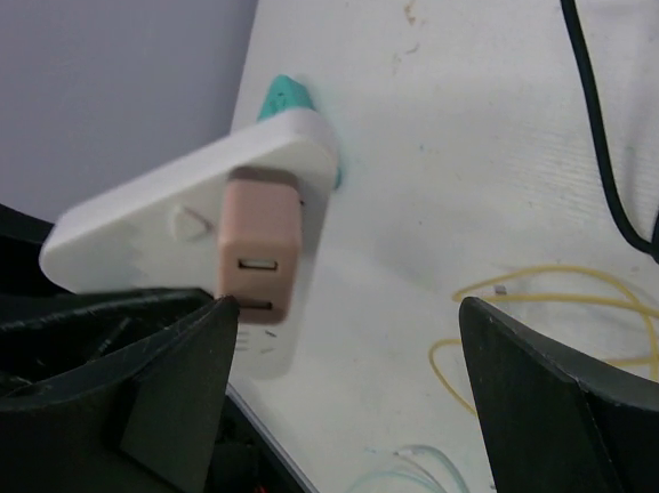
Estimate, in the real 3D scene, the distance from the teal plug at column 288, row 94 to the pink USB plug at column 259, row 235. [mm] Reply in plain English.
Somewhere around 380 mm.

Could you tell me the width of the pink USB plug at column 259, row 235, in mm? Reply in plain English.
Around 25 mm, I'd say.

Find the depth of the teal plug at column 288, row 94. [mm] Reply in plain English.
The depth is 478 mm.

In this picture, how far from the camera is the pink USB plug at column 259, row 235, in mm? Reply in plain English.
The depth is 139 mm.

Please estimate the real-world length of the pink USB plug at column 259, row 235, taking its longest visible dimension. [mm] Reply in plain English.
I'd put the pink USB plug at column 259, row 235 at 55 mm.

